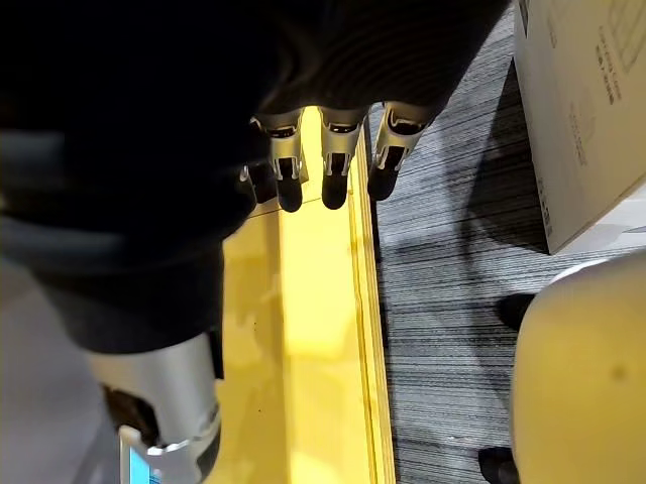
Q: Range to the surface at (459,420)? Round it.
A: Roughly 52 centimeters.
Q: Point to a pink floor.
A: I can't see the pink floor here.
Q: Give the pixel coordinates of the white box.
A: (574,100)
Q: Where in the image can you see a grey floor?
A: (454,252)
